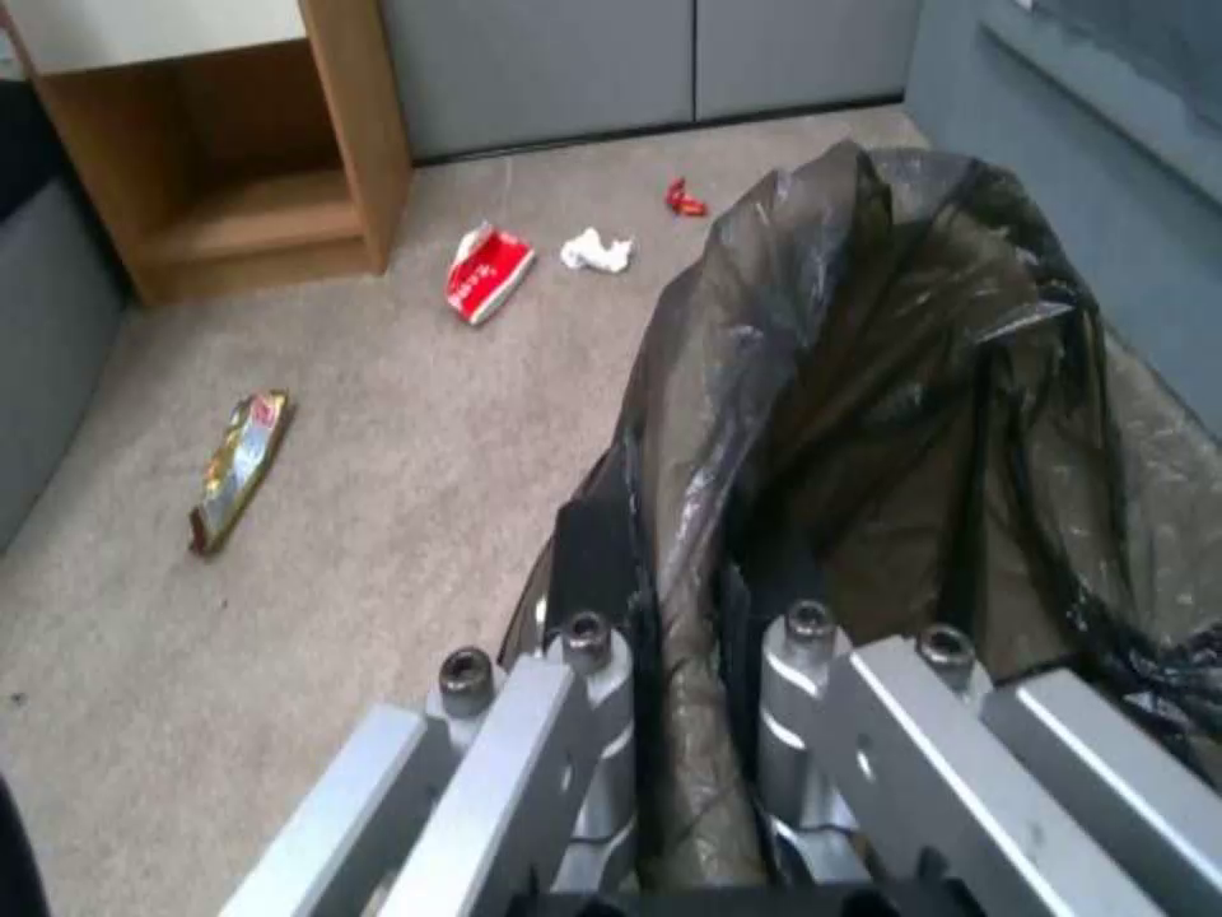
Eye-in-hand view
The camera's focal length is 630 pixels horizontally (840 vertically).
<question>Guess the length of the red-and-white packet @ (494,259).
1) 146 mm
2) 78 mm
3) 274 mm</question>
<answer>1</answer>
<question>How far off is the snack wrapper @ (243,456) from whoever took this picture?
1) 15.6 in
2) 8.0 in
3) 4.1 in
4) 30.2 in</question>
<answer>4</answer>
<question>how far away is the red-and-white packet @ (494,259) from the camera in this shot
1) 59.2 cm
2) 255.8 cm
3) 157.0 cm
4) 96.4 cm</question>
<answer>4</answer>
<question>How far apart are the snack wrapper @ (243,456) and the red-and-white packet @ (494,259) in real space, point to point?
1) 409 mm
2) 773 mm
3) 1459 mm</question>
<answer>1</answer>
